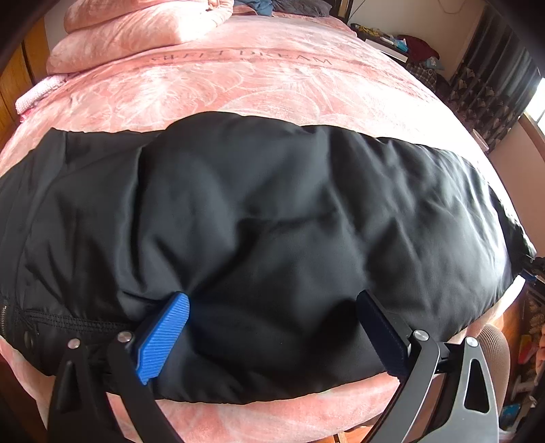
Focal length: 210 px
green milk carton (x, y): not in the image
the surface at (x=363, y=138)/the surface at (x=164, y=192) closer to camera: the surface at (x=164, y=192)
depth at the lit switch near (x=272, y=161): lit switch not visible
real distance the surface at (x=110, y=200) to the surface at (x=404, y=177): 23.9 centimeters
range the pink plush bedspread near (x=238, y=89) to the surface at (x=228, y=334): 28.3 centimeters
